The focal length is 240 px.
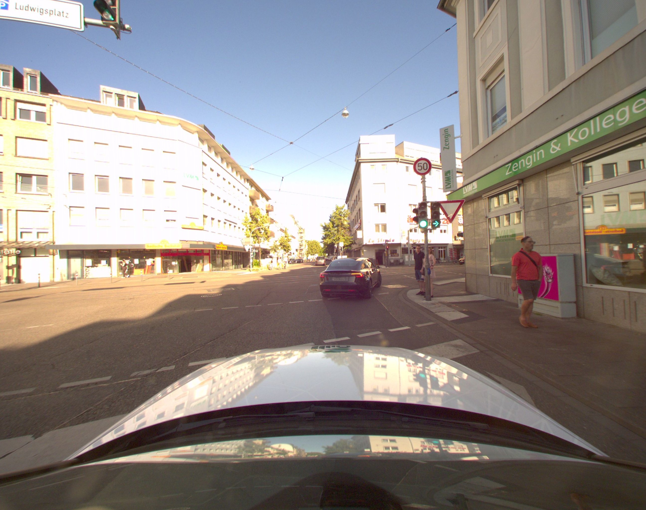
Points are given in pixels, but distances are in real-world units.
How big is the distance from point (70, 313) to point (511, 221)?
44.6 ft

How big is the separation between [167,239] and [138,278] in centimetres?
475

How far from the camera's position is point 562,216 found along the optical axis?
526cm

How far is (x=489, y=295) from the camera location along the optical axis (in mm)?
7667

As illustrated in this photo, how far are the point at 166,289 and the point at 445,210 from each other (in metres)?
13.1

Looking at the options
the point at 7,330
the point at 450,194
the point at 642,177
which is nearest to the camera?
the point at 642,177

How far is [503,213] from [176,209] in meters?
28.0

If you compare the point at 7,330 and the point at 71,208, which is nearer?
the point at 7,330

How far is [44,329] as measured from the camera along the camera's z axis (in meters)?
5.24

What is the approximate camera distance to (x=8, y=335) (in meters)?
4.94

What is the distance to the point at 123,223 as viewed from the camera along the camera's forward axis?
23647 mm

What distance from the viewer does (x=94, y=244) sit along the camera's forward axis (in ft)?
69.9

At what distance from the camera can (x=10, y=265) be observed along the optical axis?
20.5 m

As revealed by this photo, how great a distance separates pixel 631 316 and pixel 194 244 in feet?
91.2

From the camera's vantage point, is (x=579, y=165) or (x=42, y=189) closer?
(x=579, y=165)

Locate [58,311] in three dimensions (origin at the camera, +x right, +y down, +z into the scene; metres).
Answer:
(-8.18, 1.74, 7.34)

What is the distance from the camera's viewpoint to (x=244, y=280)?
16.7 metres

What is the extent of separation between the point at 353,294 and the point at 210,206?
1106 inches

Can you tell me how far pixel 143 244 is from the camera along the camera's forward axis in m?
22.7

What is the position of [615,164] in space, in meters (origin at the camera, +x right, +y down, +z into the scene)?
(6.25, -1.92, 5.24)

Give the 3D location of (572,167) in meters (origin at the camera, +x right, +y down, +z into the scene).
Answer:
(5.07, -1.77, 5.01)

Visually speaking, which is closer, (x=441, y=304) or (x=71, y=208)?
(x=441, y=304)

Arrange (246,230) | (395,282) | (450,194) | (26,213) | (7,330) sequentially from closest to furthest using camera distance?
(7,330), (450,194), (395,282), (26,213), (246,230)
